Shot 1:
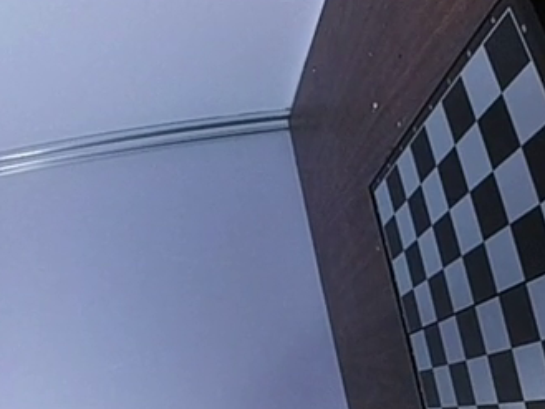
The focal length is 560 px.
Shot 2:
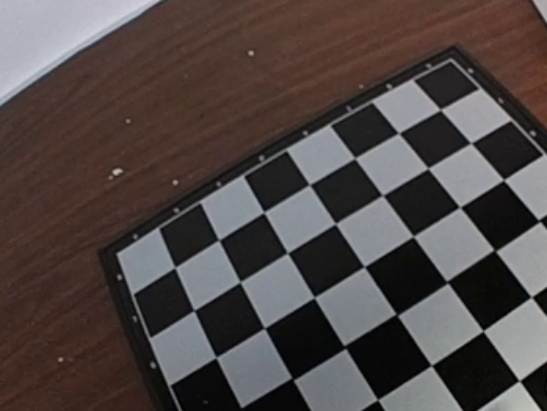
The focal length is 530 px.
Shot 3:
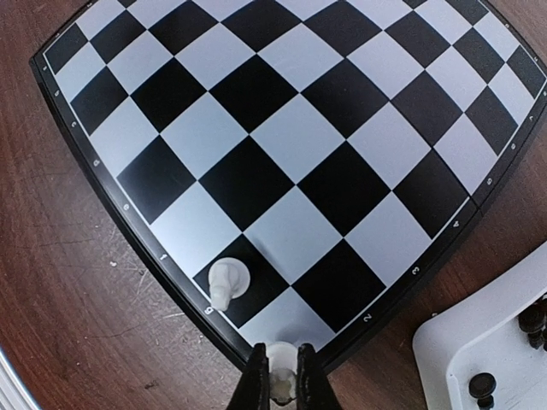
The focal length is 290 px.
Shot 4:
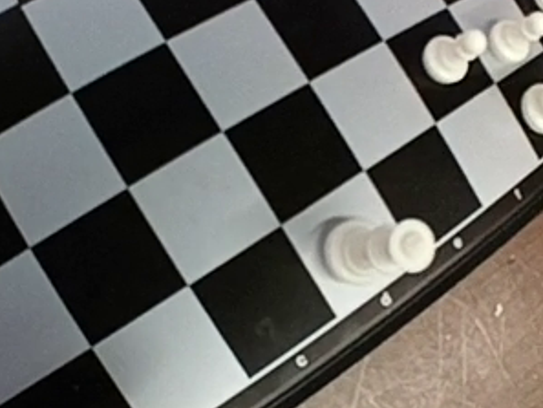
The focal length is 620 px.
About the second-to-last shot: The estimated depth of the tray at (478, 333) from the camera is 10 cm.
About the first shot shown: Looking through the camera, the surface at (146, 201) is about 88 cm away.
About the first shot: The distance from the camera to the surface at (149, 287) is 83 cm.
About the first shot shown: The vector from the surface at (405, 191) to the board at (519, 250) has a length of 15 cm.
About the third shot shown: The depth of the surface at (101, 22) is 14 cm.
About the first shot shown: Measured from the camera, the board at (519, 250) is 27 cm away.
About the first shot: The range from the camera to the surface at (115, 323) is 81 cm.
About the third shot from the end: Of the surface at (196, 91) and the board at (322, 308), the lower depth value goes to the board at (322, 308).
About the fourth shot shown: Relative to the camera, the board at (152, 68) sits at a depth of 17 cm.
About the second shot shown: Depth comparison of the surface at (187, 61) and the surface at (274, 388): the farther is the surface at (187, 61).
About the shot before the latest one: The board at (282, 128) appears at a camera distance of 13 cm.
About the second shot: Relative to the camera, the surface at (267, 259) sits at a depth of 30 cm.
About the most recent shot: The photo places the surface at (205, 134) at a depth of 17 cm.
